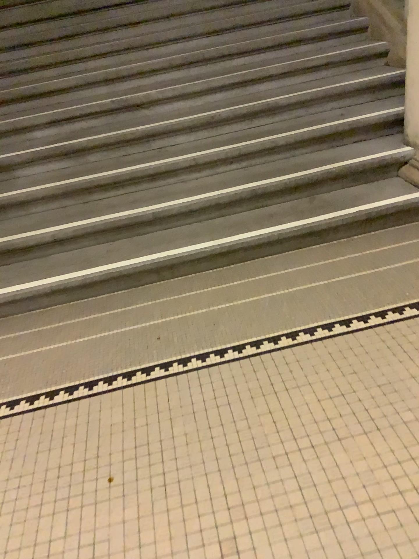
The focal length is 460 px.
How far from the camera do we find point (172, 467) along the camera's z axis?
1.51 meters

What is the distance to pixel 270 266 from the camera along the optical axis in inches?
99.1

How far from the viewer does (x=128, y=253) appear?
2596 mm

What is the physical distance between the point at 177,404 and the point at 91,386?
15.6 inches

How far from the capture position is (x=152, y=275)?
2617 mm

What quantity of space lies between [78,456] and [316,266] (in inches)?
58.3

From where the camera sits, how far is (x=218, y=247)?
255 cm

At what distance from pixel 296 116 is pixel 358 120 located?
1.34ft

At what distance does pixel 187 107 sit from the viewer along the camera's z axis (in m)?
3.28

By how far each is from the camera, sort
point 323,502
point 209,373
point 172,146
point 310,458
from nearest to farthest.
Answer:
point 323,502 → point 310,458 → point 209,373 → point 172,146

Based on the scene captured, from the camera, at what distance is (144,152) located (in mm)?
3074

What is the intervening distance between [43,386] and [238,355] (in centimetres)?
83

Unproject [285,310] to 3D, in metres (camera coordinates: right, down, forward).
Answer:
(0.36, 0.17, 2.16)

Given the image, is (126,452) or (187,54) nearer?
(126,452)

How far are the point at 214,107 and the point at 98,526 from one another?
2707mm

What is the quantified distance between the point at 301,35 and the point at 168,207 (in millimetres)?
1911

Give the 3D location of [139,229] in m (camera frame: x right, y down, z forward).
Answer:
(-0.41, -0.26, 2.74)

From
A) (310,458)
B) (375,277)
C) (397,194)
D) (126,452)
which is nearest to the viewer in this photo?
(310,458)

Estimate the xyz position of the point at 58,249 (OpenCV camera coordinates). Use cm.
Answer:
(-87, -14, 270)

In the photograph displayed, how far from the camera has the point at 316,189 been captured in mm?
2801

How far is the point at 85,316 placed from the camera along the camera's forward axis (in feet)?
7.89

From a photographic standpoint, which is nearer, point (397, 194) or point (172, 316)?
point (172, 316)

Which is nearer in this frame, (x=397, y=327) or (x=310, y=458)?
(x=310, y=458)
